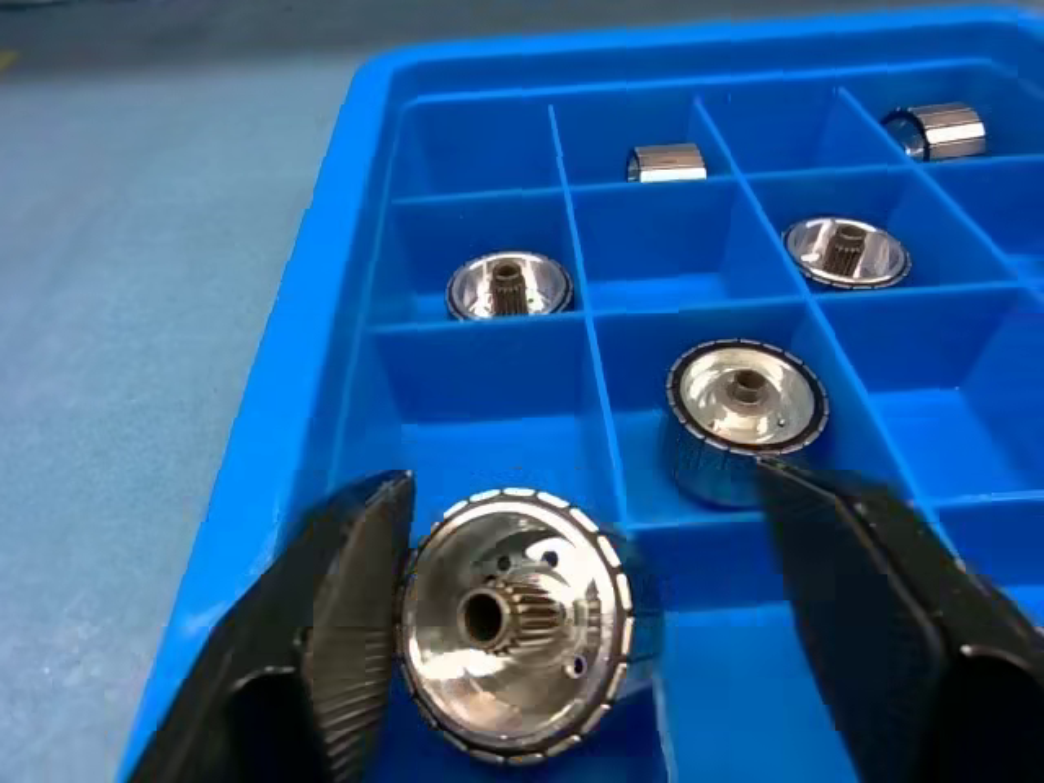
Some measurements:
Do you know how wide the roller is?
The span of the roller from edge to edge is 41 mm.
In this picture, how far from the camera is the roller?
The z-distance from the camera to the roller is 99 mm.
